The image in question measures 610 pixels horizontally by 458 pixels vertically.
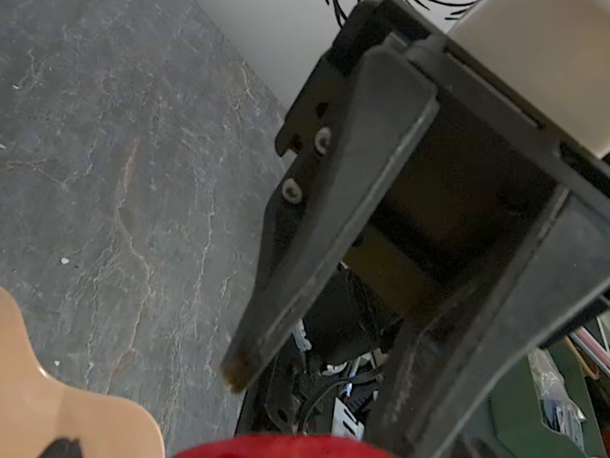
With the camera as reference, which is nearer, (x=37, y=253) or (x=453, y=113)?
(x=453, y=113)

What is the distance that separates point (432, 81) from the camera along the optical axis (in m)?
0.14

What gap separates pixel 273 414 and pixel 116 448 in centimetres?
16.6

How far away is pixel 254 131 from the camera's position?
0.59 meters

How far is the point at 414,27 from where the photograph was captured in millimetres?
158

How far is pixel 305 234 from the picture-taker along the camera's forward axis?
121mm

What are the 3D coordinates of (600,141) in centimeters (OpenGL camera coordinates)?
(7.7, 2.2, -15.5)

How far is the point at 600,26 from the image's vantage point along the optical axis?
129mm

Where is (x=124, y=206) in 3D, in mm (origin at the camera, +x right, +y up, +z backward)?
(-129, 17, -406)

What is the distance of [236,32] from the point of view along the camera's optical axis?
2.244 feet

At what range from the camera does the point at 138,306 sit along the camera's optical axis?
0.38 meters

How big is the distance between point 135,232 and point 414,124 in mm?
307

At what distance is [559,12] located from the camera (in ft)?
0.43

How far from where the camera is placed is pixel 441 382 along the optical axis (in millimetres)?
119

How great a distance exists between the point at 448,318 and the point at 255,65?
0.60 meters

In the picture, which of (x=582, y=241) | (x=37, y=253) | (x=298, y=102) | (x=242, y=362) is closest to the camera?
(x=242, y=362)

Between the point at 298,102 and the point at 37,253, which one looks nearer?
the point at 298,102

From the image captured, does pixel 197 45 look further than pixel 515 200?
Yes

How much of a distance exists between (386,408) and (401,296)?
5.3 cm

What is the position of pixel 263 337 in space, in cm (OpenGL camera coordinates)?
(-0.8, -1.8, -11.3)

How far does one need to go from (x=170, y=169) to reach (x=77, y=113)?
89 millimetres

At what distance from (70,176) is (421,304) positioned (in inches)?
11.00

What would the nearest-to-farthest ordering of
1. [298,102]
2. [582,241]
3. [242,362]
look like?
[242,362] < [582,241] < [298,102]
